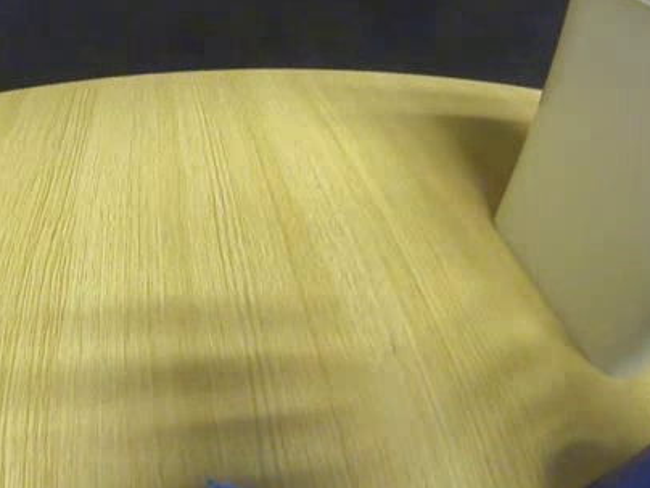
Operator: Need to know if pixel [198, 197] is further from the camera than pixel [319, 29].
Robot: no
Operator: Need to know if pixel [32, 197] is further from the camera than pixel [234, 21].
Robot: no
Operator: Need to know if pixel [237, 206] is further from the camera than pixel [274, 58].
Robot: no
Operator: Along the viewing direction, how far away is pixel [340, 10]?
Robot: roughly 44.4cm
